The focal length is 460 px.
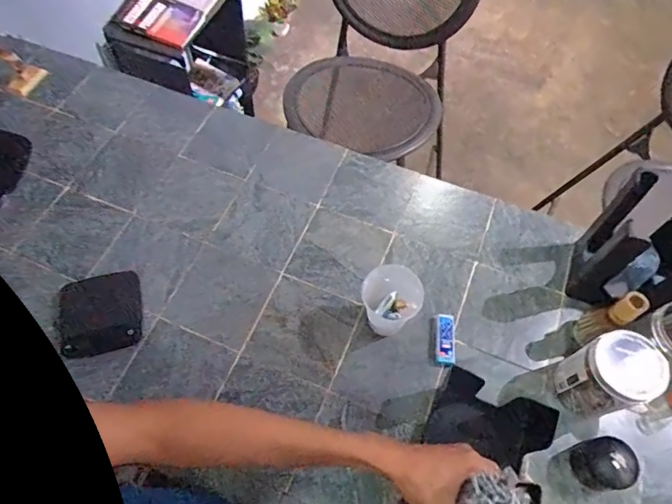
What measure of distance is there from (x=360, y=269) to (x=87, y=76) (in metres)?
0.752

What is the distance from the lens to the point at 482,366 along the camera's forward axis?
0.709 m

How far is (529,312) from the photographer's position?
30.02 inches

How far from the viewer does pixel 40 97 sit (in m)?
1.007

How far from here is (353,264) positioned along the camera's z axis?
0.797m

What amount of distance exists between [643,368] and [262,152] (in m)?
0.720

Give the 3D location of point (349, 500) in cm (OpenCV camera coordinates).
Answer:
(1.8, 34.0, 62.8)

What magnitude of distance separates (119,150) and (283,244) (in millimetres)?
412

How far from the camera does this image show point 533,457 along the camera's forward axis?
25.45 inches

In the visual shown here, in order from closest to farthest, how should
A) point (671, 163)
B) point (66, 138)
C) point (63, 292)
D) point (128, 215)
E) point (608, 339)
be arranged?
point (608, 339), point (63, 292), point (128, 215), point (66, 138), point (671, 163)

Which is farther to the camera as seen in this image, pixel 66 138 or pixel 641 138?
pixel 641 138

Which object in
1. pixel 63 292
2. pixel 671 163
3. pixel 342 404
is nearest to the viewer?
pixel 342 404

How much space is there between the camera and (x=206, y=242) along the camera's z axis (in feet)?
2.666

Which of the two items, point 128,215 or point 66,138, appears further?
point 66,138

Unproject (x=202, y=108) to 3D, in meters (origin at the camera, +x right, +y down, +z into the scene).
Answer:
(-0.279, -0.301, 0.962)

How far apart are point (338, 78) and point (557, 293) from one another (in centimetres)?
128.3

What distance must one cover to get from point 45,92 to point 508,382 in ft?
3.594

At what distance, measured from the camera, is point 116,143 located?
935 millimetres

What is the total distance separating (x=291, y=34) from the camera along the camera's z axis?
8.577 feet

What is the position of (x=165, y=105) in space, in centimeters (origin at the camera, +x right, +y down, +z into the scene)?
(-36.0, -30.9, 97.0)

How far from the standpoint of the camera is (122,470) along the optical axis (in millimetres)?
617

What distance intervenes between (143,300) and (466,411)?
1.773 ft

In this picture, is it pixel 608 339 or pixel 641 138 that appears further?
pixel 641 138
